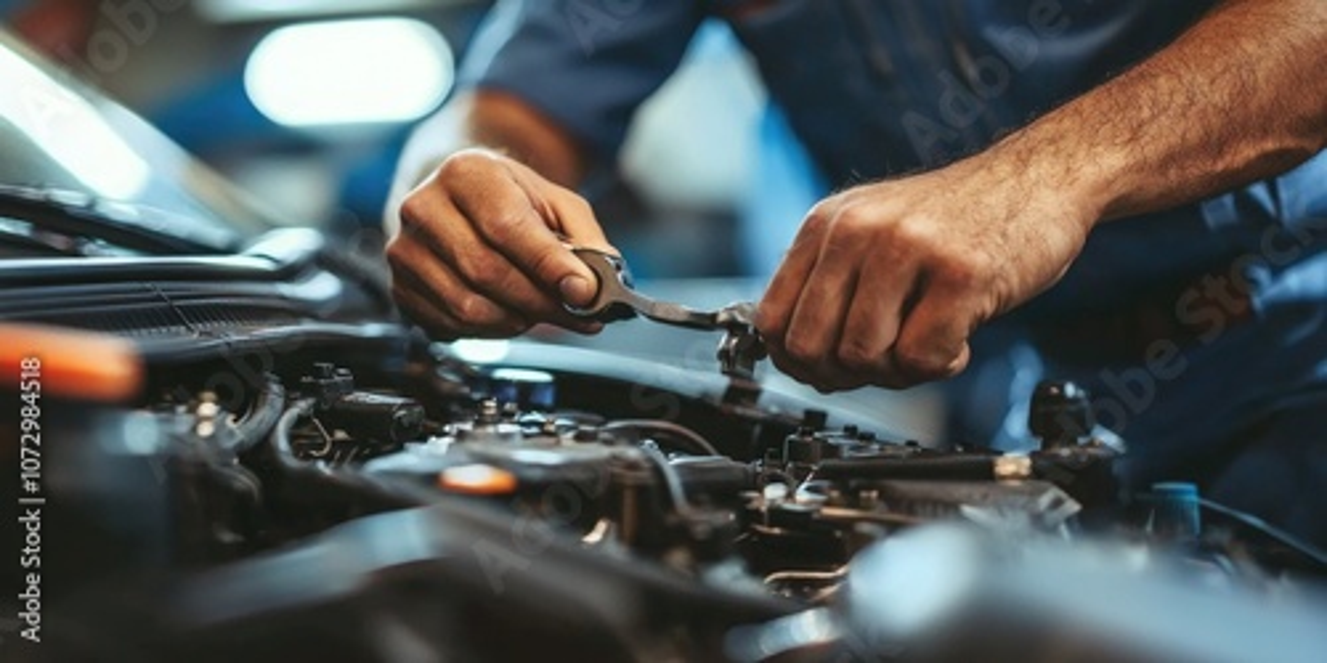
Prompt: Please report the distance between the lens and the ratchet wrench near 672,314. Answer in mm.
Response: Approximately 1137 mm.

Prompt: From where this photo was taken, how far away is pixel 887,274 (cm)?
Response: Approximately 109.0 cm.

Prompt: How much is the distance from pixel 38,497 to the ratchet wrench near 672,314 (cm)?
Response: Approximately 39.5 cm.

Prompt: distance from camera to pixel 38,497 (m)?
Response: Approximately 0.837 m.

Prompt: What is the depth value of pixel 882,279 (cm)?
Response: Approximately 109.0 cm.

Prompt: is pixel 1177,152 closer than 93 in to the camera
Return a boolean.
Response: True

